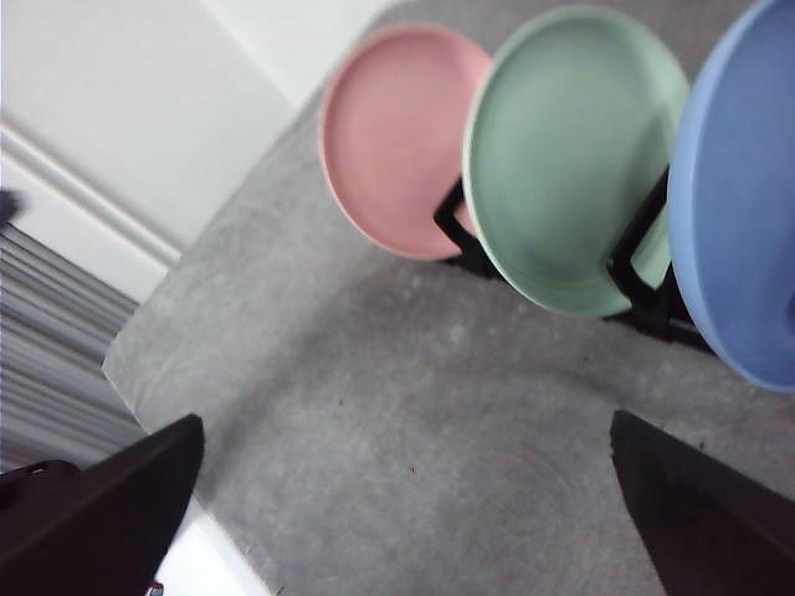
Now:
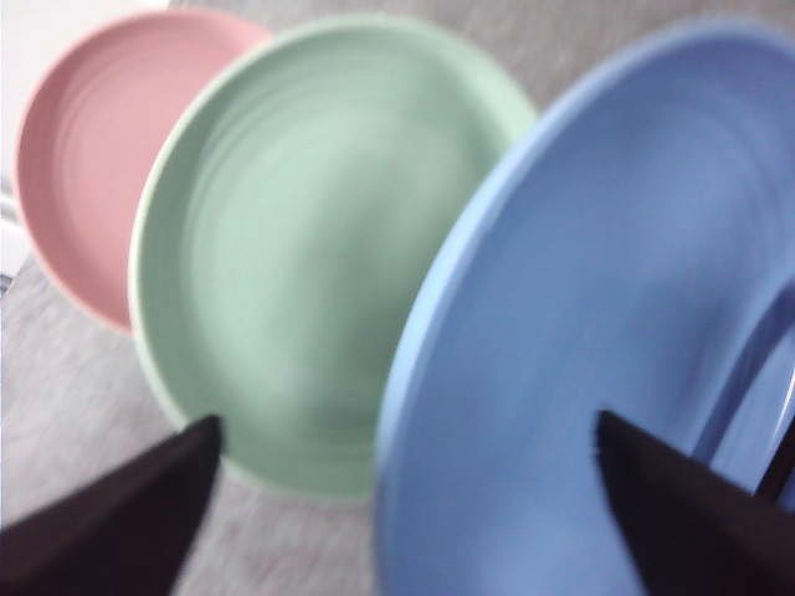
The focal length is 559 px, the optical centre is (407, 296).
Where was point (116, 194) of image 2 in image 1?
[364, 141]
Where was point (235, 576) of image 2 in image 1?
[414, 429]
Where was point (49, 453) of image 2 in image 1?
[220, 376]
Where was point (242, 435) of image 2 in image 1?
[500, 245]
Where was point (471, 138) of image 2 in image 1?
[644, 94]
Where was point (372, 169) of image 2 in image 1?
[586, 100]
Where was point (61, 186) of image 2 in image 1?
[337, 128]
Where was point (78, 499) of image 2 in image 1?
on the gripper
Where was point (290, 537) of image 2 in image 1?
[464, 396]
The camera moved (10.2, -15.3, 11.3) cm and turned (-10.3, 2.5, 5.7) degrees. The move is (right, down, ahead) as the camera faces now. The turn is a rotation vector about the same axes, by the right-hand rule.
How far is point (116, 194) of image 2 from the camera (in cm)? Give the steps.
In image 1: (364, 141)
Lens distortion: small
With the camera's turn undone = (364, 141) rotated by (10.3, -2.5, -5.7) degrees = (314, 32)
Disparity in x = 314 - 116 = 198 px
Pixels from centre = 314 - 407 = -93 px
Depth = (focal length · move right - pixels from centre · move ahead) / disparity = (559 · 10.2 - (-93) · 11.3) / 198 = (5701.8 - (-1050.9)) / 198 = 6752.7 / 198 = 34.1 cm
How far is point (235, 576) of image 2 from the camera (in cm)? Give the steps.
In image 1: (414, 429)
Lens distortion: small
With the camera's turn undone = (414, 429) rotated by (10.3, -2.5, -5.7) degrees = (398, 326)
Disparity in y = 326 - 576 = -250 px
Pixels from centre = 326 - 296 = 30 px
Depth = (focal length · move down - pixels from centre · move ahead) / disparity = (559 · (-15.3) - 30 · 11.3) / (-250) = (-8552.7 - 339) / (-250) = -8891.7 / (-250) = 35.6 cm
